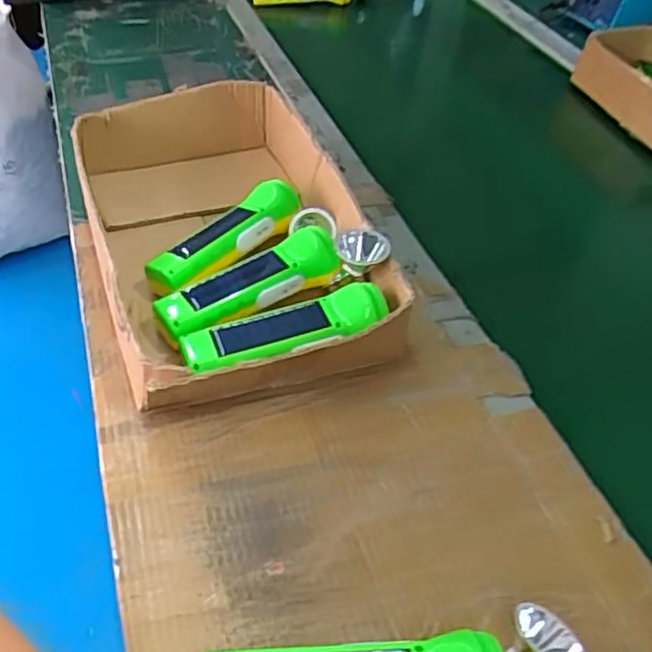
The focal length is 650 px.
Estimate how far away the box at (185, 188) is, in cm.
61.4
